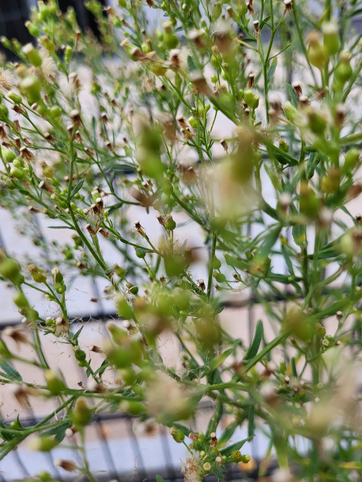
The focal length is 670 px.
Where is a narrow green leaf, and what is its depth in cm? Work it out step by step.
Position in the image: (255, 341)
Opposite edges: (247, 359), (262, 321)
Size in pixels = √((262 − 247)² + (359 − 321)²) = 41 px
Actual size ≈ 1.1 cm
Distance from the camera = focal length × actual size / size in pixels = 670 × 1.1 / 41 = 18.0 cm
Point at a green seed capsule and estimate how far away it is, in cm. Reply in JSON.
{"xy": [330, 37], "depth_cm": 12.9}
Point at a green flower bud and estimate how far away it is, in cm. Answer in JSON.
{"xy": [316, 51], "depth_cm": 13.1}
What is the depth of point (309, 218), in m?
0.127
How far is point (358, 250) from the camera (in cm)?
13.3
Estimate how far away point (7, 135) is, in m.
0.177
